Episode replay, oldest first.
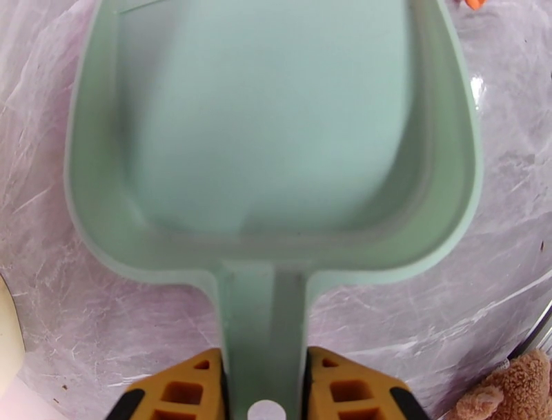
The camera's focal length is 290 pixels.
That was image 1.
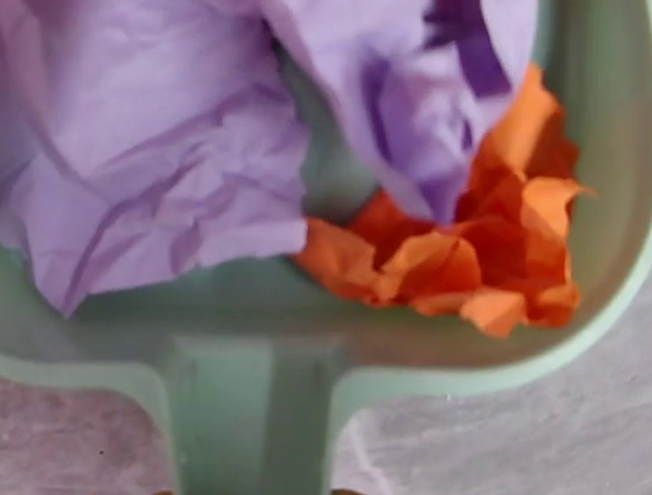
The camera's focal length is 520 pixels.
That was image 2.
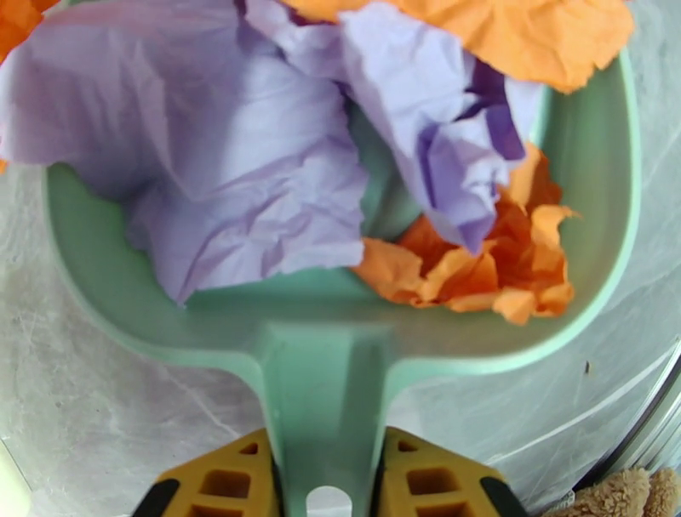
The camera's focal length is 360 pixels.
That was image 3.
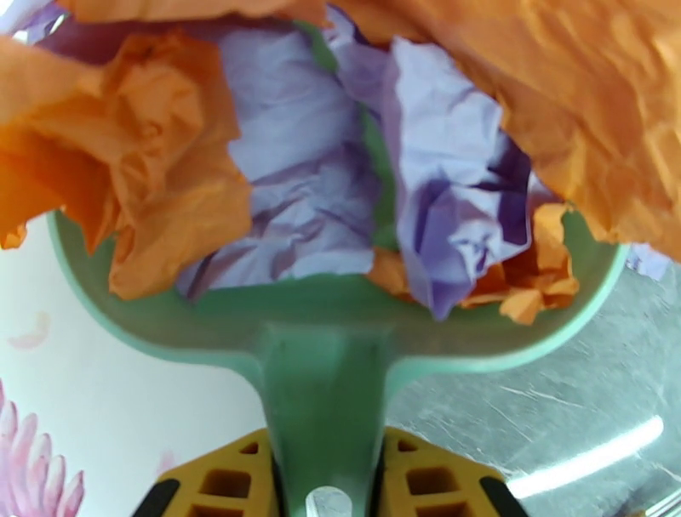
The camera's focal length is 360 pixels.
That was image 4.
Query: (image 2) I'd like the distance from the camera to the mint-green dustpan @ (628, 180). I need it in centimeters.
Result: roughly 7.4 cm
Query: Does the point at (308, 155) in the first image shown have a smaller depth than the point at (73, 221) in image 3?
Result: no
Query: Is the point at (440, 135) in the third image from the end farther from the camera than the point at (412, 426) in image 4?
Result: no
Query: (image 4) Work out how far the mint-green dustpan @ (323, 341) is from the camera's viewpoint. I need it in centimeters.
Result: roughly 7.4 cm
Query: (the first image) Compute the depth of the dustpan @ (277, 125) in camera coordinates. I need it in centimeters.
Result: roughly 11.2 cm
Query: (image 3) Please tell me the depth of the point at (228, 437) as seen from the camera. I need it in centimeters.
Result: roughly 12.4 cm
